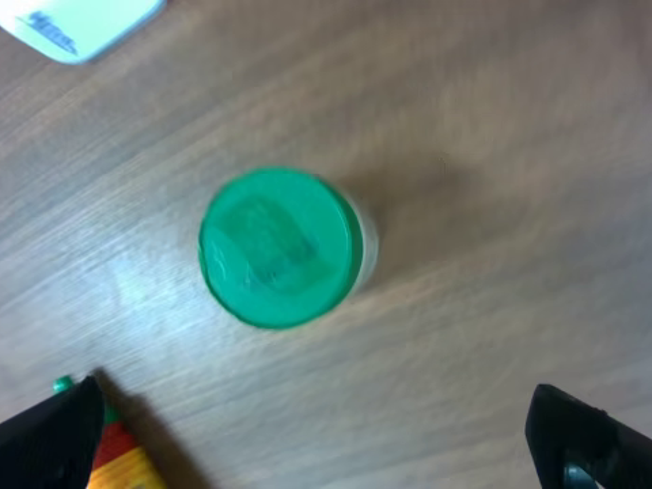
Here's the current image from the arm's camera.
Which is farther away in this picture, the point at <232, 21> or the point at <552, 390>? point at <232, 21>
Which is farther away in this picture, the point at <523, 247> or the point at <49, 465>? point at <523, 247>
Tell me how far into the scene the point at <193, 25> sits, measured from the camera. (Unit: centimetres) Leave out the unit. 27.5
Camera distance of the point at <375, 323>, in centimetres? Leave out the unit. 25.0
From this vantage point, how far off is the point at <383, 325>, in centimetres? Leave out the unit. 24.9
